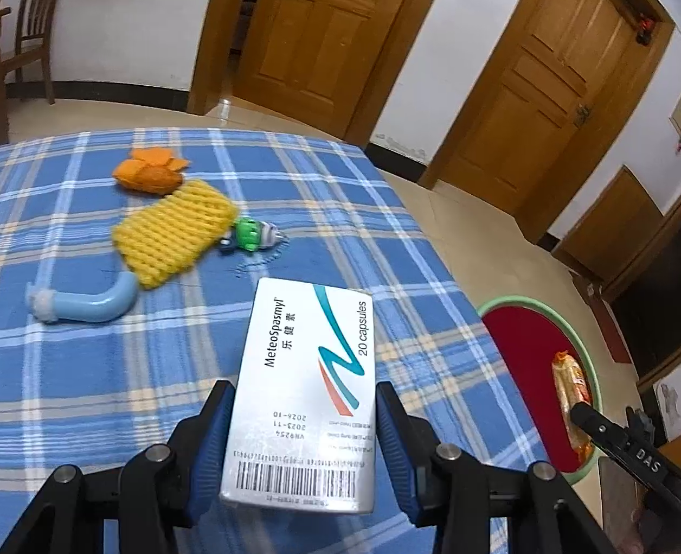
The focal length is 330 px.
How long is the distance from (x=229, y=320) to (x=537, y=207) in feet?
7.724

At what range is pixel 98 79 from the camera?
129.3 centimetres

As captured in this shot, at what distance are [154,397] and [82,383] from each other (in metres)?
0.042

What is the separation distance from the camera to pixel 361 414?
0.352 feet

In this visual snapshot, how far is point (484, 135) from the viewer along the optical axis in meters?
1.781

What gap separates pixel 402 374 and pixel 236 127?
1.698m

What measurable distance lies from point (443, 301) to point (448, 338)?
3.8 centimetres

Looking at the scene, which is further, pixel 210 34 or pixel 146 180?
pixel 210 34

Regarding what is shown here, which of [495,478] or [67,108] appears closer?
[495,478]

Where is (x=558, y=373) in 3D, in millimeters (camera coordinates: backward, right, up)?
(-237, 193, -78)

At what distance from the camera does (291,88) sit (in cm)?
173.2

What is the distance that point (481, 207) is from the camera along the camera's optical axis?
6.649ft

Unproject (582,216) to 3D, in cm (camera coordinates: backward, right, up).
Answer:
(-184.6, 168.4, 44.8)

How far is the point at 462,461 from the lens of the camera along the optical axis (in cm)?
7.1

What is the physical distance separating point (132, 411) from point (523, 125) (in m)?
2.252

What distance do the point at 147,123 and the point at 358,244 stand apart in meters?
1.630

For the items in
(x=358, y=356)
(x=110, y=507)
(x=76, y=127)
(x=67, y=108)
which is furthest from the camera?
(x=67, y=108)

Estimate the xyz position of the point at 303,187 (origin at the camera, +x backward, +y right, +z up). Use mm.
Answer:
(-317, -35, 88)

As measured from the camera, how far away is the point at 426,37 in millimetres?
1234

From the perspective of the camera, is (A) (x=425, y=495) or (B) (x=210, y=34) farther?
(B) (x=210, y=34)

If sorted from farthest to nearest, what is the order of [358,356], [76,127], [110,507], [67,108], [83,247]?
[67,108]
[76,127]
[83,247]
[358,356]
[110,507]

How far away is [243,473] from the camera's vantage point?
0.086m

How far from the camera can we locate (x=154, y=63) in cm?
130.4
